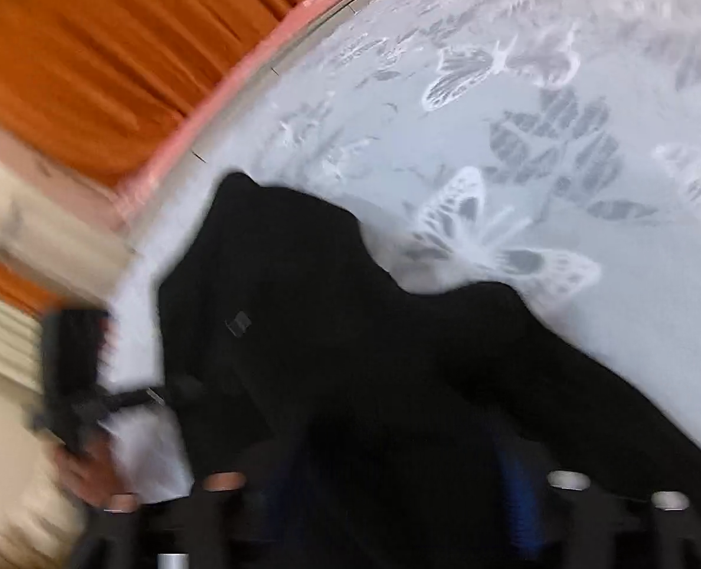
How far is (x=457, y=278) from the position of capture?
0.18 meters

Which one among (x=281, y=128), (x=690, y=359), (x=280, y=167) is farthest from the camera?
(x=281, y=128)

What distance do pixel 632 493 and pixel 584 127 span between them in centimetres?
19.5

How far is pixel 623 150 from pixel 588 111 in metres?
0.04

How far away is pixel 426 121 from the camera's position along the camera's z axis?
269 millimetres

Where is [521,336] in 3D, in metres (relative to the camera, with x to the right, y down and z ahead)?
(0.067, 0.020, 0.133)

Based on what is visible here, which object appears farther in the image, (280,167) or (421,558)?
(280,167)

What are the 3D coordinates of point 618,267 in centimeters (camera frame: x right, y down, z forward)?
(11.3, -1.0, 12.6)

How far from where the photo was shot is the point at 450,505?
0.350 feet

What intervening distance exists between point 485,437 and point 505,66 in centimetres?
28.9

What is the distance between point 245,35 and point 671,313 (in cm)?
231.7

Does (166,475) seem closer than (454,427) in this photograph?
No

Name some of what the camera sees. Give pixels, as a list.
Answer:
- rumpled pants [363, 348]
- orange curtain [97, 41]

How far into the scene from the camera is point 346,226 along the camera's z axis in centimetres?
22.6

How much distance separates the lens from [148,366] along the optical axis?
38.4cm

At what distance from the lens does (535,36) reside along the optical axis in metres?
0.25

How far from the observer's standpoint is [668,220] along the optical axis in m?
0.12

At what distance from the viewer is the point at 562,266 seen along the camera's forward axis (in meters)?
0.14
